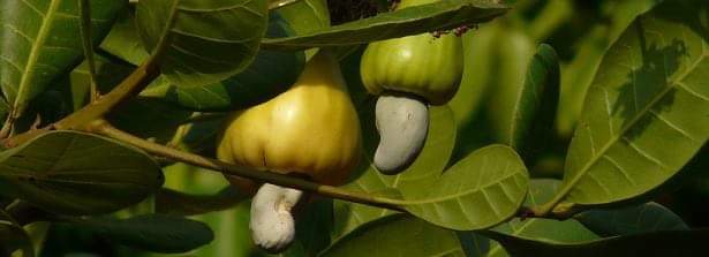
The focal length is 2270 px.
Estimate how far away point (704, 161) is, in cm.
97.4
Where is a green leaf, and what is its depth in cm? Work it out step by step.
Location: (241, 83)
Opposite edges: (142, 96), (304, 58)
Apparent size = sqrt((304 - 142)^2 + (96 - 58)^2) = 166 px
Actual size ≈ 7.0 cm
Depth = focal length * actual size / apparent size = 2270 * 7.0 / 166 = 95.7 cm
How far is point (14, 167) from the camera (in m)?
0.897
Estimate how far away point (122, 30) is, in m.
1.002
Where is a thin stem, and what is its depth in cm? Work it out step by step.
Location: (242, 169)
Opposite edges: (90, 130), (401, 209)
Apparent size = sqrt((401 - 90)^2 + (209 - 130)^2) = 321 px
Actual size ≈ 12.9 cm
Depth = focal length * actual size / apparent size = 2270 * 12.9 / 321 = 91.2 cm
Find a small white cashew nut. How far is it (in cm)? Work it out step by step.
Location: (399, 131)
Opposite edges: (391, 174), (406, 96)
Apparent size = sqrt((406 - 391)^2 + (174 - 96)^2) = 79 px
Actual size ≈ 3.3 cm
Depth = focal length * actual size / apparent size = 2270 * 3.3 / 79 = 94.8 cm
